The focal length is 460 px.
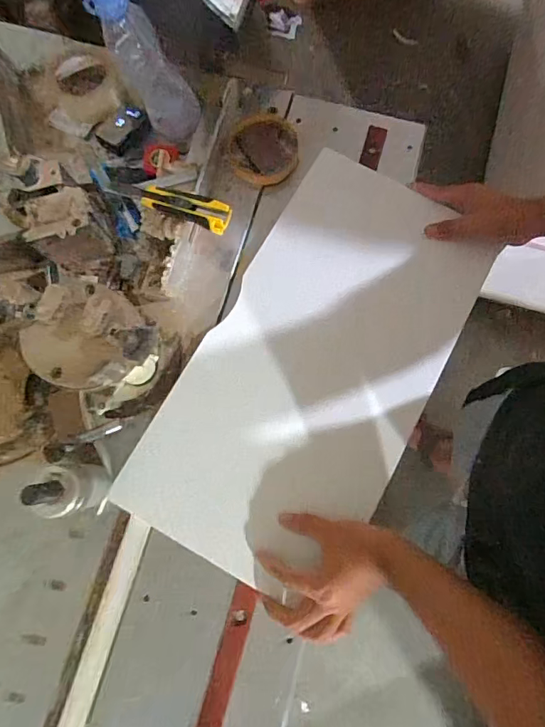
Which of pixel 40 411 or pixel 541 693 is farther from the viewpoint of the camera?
pixel 40 411

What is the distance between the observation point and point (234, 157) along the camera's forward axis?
0.67m

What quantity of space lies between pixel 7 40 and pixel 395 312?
0.75m

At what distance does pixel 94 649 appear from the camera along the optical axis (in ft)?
1.92

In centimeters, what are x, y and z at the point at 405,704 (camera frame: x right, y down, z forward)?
(35.9, 89.2, 126.2)

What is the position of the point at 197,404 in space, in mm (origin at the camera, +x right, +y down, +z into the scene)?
(-89, 46, 587)

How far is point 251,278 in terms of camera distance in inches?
24.23

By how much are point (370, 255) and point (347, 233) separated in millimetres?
48

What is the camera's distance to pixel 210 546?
588 mm

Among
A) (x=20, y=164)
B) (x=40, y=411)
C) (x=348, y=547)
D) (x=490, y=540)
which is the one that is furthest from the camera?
(x=40, y=411)

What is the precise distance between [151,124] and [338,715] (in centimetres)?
143.5

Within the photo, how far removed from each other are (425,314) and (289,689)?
1.13 m

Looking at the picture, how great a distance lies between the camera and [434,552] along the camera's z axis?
624 mm

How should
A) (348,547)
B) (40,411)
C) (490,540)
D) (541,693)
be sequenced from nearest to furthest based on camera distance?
(541,693) < (490,540) < (348,547) < (40,411)

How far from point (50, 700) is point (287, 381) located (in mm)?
444

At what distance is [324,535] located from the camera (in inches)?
21.61

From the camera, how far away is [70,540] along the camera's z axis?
24.36 inches

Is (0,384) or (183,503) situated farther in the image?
(0,384)

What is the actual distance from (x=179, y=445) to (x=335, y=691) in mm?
1057

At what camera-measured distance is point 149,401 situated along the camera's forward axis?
63.5cm

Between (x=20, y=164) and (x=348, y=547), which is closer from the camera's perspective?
(x=348, y=547)

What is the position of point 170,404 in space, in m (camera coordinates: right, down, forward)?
(-0.122, 0.046, 0.588)

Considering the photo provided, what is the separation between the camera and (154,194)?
24.54 inches
